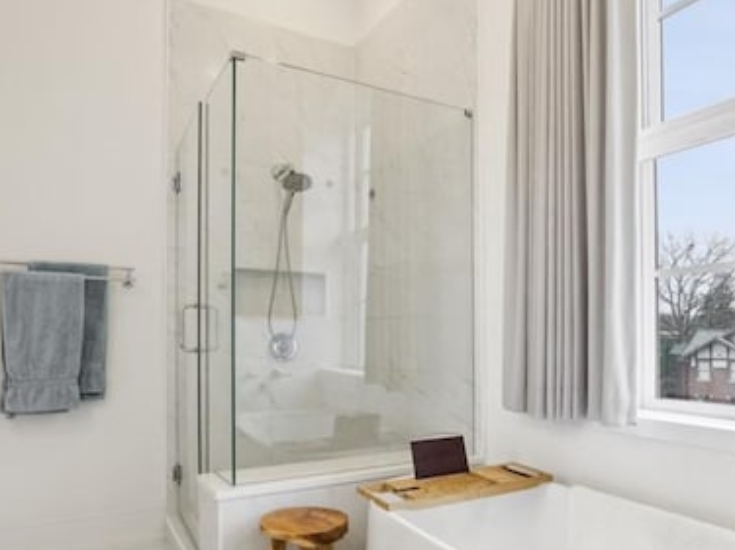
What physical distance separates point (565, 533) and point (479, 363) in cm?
80

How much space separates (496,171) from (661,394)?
1.07 meters

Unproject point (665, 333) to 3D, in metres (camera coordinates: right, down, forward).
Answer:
(1.00, 0.20, 1.92)

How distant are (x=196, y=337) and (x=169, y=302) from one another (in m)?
0.49

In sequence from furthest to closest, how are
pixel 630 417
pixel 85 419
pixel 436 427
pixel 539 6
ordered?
1. pixel 85 419
2. pixel 436 427
3. pixel 539 6
4. pixel 630 417

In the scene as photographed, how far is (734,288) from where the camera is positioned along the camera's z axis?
5.69 feet

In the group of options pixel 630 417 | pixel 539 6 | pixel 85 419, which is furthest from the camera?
pixel 85 419

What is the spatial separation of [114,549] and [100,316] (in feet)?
3.70

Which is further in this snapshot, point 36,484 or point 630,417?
point 36,484

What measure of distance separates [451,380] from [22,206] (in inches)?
83.5

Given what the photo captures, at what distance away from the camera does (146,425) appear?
10.1 feet

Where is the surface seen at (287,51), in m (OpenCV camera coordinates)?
(-0.44, -1.26, 3.55)

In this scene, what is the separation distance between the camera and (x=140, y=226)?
3.13 m

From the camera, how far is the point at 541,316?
1.99 m

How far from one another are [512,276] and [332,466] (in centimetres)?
98

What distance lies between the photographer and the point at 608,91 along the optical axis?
182 cm

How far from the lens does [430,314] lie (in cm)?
257

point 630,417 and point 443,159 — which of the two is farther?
point 443,159

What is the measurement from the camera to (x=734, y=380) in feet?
5.57

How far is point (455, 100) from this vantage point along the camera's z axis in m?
2.75

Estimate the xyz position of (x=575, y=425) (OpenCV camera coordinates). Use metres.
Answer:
(0.73, 0.53, 1.99)

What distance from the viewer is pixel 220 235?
2426 mm
